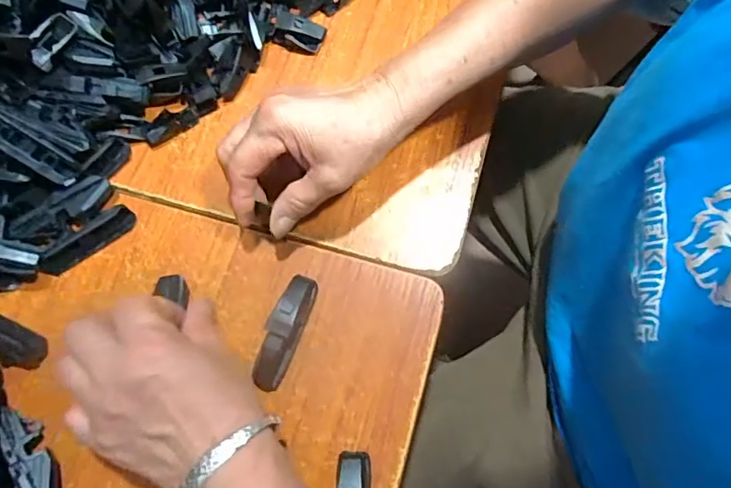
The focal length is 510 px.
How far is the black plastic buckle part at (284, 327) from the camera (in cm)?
34.9
